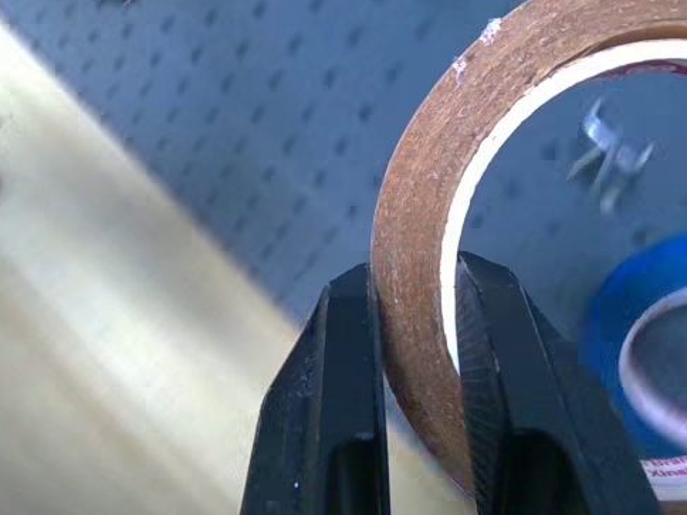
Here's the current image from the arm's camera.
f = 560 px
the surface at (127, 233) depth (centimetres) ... 34.9
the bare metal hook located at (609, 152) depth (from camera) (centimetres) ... 18.9
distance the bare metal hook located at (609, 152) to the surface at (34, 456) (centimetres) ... 28.1
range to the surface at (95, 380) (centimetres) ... 29.9
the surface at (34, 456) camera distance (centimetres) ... 27.1
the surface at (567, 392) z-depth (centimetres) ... 6.6
